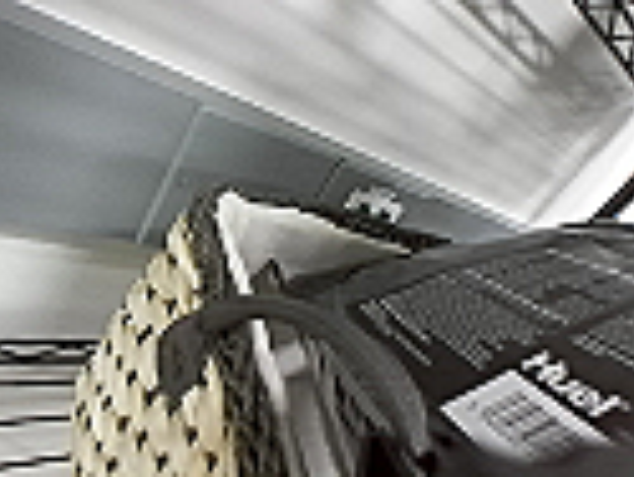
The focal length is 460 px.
Q1. Depth estimate for the spot at pixel 393,43, please. Answer in centimeters. Digits only.
A1. 39.3

Q2. What's the depth to the spot at pixel 7,109 (centimeters)? Digits only.
A2. 25.5

Q3. Estimate the distance between the camera and the spot at pixel 550,48. Answer in centimeters. Digits only.
A3. 47.7

Q4. Estimate how far the spot at pixel 210,144 lies from the spot at pixel 550,48 in the physical scene. Answer in centimeters. Digits only.
A4. 37.6

Q5. The spot at pixel 180,205 and the spot at pixel 494,159: distance (centimeters)? Digits only.
A5. 38.7

Q6. When you look at this photo, can you tell me which of the two, the spot at pixel 210,144 or the spot at pixel 22,109, is positioned farther away from the camera that took it?
A6. spot at pixel 210,144

